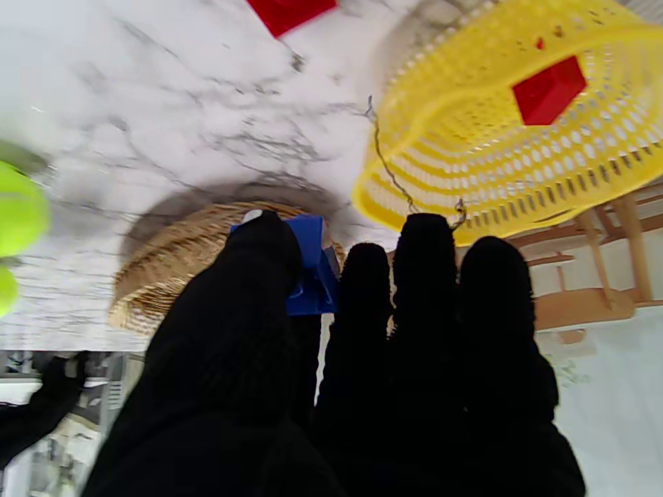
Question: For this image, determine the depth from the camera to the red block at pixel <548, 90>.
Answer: About 0.198 metres.

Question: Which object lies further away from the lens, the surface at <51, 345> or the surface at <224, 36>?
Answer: The surface at <51, 345>.

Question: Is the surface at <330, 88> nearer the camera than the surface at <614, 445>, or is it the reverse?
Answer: The surface at <330, 88>.

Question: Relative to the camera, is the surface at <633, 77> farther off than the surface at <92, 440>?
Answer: No.

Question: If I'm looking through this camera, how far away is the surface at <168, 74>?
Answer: About 0.211 metres.

